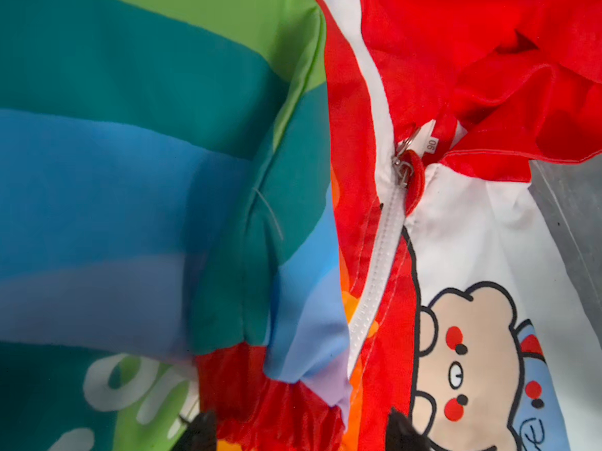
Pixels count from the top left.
does the spot at <532, 92> exceed 98 millimetres in distance from the camera
Write 1 for yes and 0 for no.
Answer:
1
does the spot at <274, 225> exceed 70 millimetres in distance from the camera
Write 1 for yes and 0 for no.
Answer:
1
does the spot at <534, 400> exceed 100 millimetres in distance from the camera
Write 1 for yes and 0 for no.
Answer:
1
does the spot at <426, 433> exceed 280 millimetres in distance from the camera
Write 1 for yes and 0 for no.
Answer:
0
